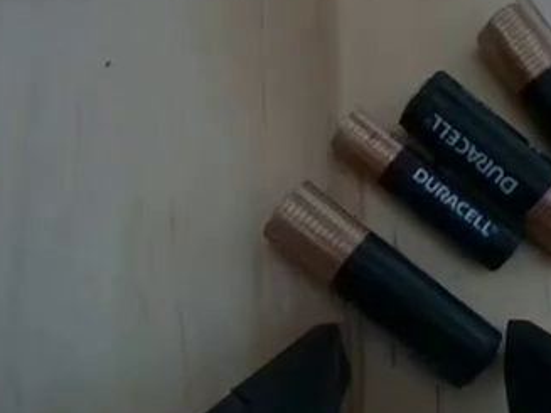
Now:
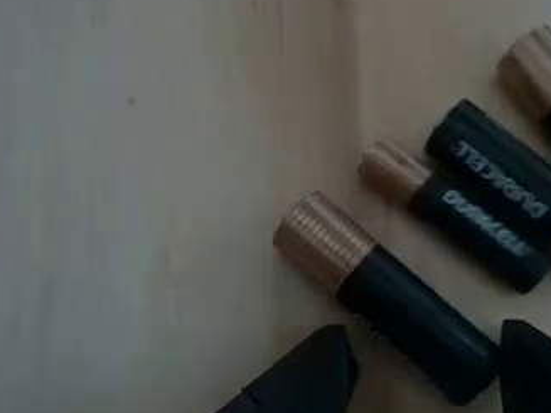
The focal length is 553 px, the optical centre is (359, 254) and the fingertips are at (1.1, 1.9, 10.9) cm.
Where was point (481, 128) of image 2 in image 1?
[457, 101]
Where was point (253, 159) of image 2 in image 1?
[228, 133]
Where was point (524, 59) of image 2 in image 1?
[505, 31]
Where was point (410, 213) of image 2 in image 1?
[381, 187]
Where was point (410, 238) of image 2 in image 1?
[384, 214]
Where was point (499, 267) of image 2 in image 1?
[470, 244]
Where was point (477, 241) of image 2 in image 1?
[449, 218]
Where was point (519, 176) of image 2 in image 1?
[493, 150]
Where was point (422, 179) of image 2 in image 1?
[394, 153]
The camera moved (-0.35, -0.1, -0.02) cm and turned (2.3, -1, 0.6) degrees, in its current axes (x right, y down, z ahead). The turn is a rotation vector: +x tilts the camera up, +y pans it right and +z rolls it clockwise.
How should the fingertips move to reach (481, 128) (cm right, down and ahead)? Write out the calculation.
In image 1: (457, 101)
Lens distortion: small
Without the rotation = (457, 101) rotated by (-2.3, 1, -0.6) degrees = (464, 123)
Shift in x = 464 - 481 = -17 px
Pixels from centre = 464 - 359 = 105 px
Depth = (focal length · move right - pixels from centre · move ahead) / shift = (553 · (-0.35) - 105 · (-0.02)) / (-17) = (-193.55 - (-2.1)) / (-17) = -191.45 / (-17) = 11.3 cm
Right of the camera = (x - centre x) · depth / focal length = (481 - 359) · 11.3 / 553 = 2.5 cm
Down from the camera = (y - centre y) · depth / focal length = (128 - 254) · 11.3 / 553 = -2.6 cm
Offset = (right, down, depth) - fingertips = (2.5, -2.6, 11.3) - (1.1, 1.9, 10.9) = (1.4, -4.5, 0.4) cm
If I closed now, would that point be between the fingertips? no
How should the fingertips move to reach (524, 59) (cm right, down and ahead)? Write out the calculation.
In image 1: (505, 31)
Lens distortion: small, but the shift is too small to rely on once the turn is undone
Estimated depth ≈ 11.7 cm
Right of the camera = (x - centre x) · depth / focal length = (524 - 359) · 11.7 / 553 = 3.5 cm
Down from the camera = (y - centre y) · depth / focal length = (59 - 254) · 11.7 / 553 = -4.1 cm
Offset = (right, down, depth) - fingertips = (3.5, -4.1, 11.7) - (1.1, 1.9, 10.9) = (2.4, -6.0, 0.8) cm
If I closed now, would that point be between the fingertips? no
